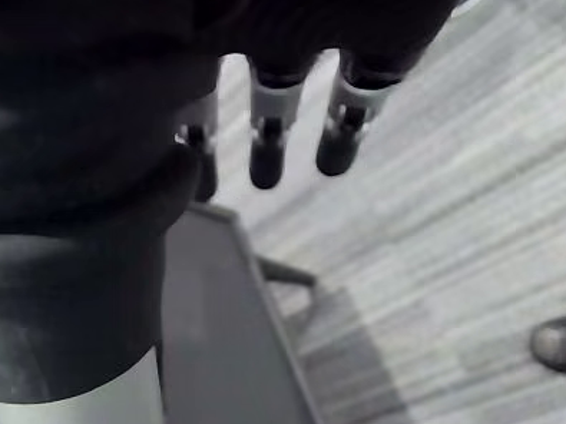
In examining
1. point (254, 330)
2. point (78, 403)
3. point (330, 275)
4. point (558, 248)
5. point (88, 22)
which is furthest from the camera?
point (330, 275)

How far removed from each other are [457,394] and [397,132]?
1.258ft

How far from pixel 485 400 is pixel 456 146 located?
13.44 inches

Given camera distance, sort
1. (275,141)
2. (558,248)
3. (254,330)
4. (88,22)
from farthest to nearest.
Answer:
1. (558,248)
2. (254,330)
3. (275,141)
4. (88,22)

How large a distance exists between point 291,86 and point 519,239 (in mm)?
562

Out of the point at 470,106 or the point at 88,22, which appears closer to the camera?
the point at 88,22

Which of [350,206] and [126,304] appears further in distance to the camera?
[350,206]

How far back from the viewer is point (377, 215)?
0.70m

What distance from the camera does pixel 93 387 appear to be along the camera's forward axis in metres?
0.06

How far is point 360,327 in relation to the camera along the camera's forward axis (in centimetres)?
68.5

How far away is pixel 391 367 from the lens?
0.65m

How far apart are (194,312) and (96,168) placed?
374mm

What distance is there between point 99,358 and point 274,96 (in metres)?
0.09

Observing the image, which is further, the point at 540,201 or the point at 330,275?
the point at 330,275

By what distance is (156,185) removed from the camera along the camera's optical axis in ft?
0.19

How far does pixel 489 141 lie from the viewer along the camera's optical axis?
24.90 inches

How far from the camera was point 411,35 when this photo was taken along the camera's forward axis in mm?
79

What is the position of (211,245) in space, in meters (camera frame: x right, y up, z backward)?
(-0.082, -0.039, -0.496)

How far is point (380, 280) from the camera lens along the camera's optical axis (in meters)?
0.68

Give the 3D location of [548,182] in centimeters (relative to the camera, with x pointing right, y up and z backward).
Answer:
(32.7, 3.5, -58.7)

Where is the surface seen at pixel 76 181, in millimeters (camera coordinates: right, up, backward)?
(-24, 4, -49)

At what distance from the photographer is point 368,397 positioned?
0.66m
